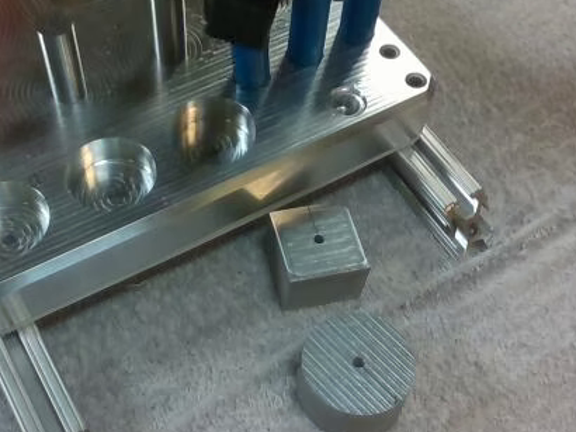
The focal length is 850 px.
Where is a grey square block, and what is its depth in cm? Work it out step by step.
Position in the image: (319, 256)
Edges: (310, 205), (326, 302)
Size in the image = √((326 − 310)² + (302 − 205)²) = 98 px
Actual size ≈ 4.7 cm
Depth = focal length × actual size / size in the image = 850 × 4.7 / 98 = 40.8 cm
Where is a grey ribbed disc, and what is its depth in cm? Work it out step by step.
Position in the image: (354, 372)
Edges: (300, 354), (406, 396)
Size in the image = √((406 − 300)² + (396 − 354)²) = 114 px
Actual size ≈ 4.7 cm
Depth = focal length × actual size / size in the image = 850 × 4.7 / 114 = 35.0 cm
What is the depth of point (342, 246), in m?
0.40
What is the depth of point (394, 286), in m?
0.42
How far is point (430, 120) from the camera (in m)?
0.48
